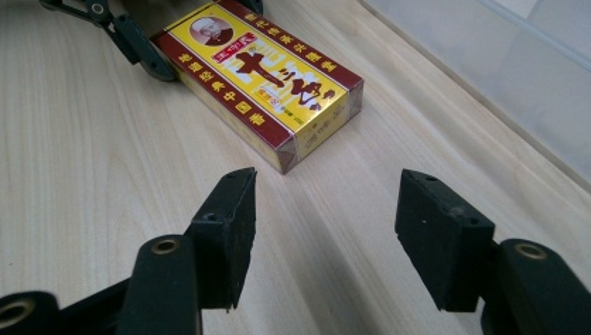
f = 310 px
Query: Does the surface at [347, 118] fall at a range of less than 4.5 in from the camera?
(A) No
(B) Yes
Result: A
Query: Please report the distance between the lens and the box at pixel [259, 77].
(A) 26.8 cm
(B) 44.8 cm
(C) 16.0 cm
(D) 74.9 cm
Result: C
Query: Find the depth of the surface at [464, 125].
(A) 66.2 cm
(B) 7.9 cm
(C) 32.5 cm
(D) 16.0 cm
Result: D
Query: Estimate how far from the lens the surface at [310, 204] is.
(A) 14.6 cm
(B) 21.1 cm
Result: A
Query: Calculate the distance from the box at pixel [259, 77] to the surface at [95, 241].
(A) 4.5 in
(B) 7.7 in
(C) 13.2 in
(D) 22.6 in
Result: A
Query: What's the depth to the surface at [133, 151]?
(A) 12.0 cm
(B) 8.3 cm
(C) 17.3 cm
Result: C
